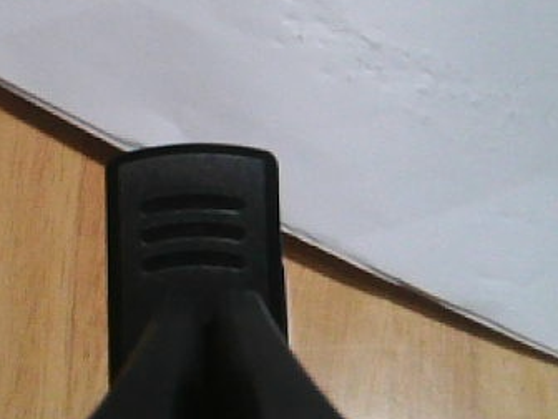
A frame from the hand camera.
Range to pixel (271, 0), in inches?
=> 10 inches
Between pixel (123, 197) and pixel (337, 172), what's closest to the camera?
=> Pixel (123, 197)
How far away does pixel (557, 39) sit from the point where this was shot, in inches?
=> 10 inches
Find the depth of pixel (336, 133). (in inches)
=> 10 inches
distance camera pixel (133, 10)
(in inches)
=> 10 inches
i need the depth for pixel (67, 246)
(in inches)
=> 9 inches
